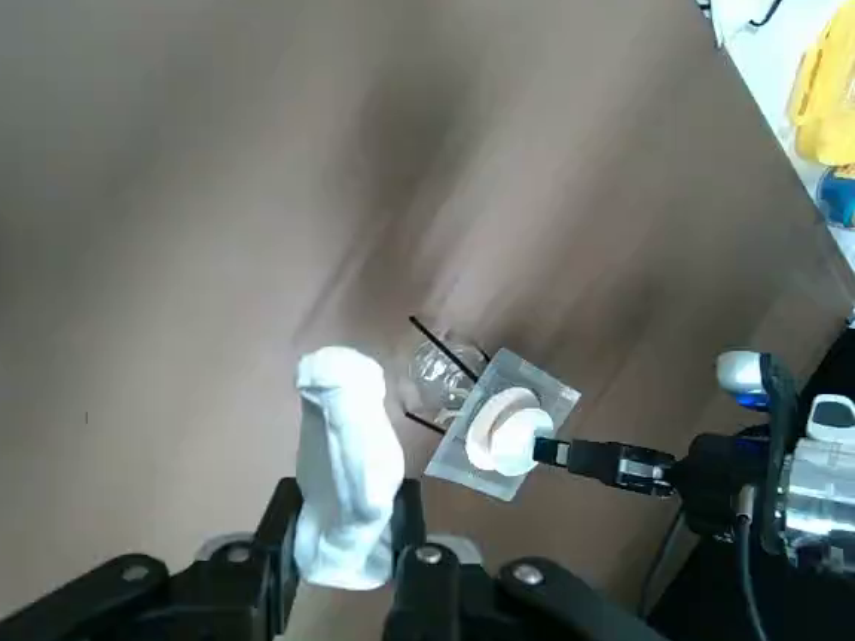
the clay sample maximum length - 6.0cm
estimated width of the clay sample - 2.7cm
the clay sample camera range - 13.5cm
